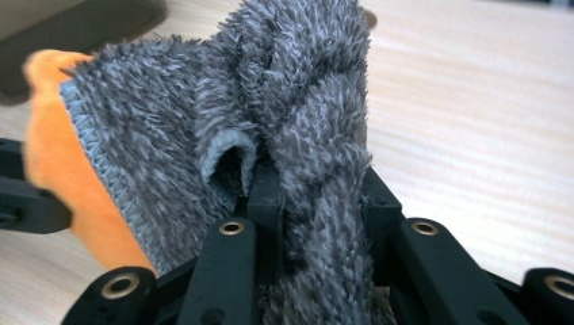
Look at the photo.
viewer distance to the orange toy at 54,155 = 4.5 in.
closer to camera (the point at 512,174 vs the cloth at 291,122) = The cloth at 291,122.
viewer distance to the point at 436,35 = 11.7 in.
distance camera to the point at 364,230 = 3.0 in.
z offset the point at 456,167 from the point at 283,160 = 5.1 in.
